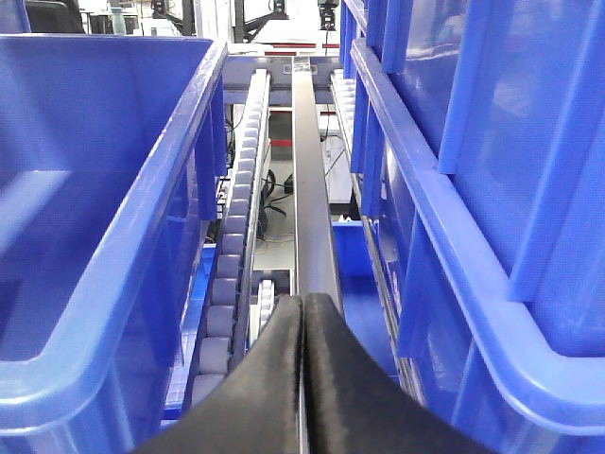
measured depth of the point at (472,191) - 0.233 meters
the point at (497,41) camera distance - 0.203 meters
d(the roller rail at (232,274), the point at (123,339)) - 0.243 meters
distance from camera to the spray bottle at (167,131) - not in the image
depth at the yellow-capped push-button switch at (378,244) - no yellow-capped push-button switch in this image
